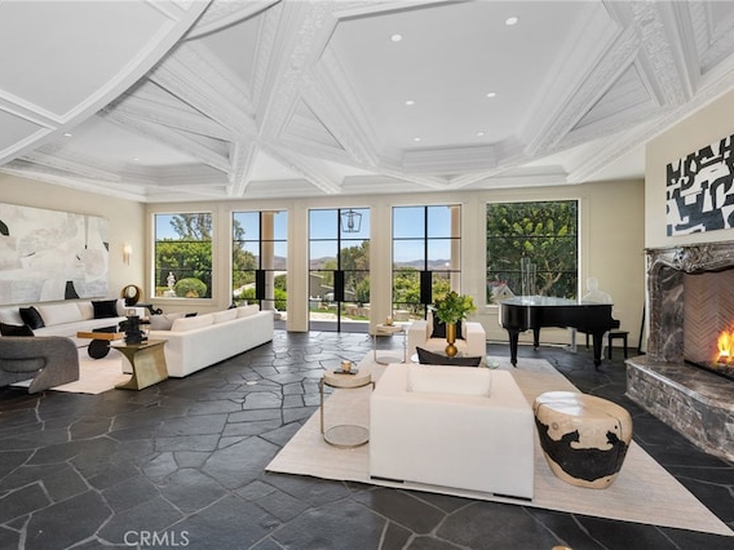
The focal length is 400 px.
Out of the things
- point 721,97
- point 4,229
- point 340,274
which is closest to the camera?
point 721,97

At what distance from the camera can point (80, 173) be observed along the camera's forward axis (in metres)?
7.57

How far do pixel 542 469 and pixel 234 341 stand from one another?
5.48 m

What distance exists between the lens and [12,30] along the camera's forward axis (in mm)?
2556

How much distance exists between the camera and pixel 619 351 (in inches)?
315

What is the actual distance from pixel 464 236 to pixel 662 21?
20.7 ft

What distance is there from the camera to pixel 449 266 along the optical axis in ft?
32.9

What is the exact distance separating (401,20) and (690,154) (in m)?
3.82

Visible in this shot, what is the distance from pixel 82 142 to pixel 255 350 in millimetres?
4827

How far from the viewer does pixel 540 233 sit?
9307 millimetres

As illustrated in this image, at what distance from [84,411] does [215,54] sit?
4.22 metres

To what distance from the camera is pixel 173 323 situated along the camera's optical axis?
20.3 feet

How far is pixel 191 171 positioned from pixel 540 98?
7.04 m

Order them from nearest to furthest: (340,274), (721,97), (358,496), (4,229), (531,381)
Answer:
(358,496), (721,97), (531,381), (4,229), (340,274)

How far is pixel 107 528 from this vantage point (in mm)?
2525

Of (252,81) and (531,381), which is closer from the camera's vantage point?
(252,81)

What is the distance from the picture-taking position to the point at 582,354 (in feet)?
25.5

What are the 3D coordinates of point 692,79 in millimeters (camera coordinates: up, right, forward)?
(1995, 3306, 4131)

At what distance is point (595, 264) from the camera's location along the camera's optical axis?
340 inches

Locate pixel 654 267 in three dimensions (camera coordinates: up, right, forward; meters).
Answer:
(0.09, 3.68, 5.18)

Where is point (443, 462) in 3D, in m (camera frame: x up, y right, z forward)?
(-1.39, 0.56, 2.94)

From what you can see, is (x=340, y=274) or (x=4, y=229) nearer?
(x=4, y=229)
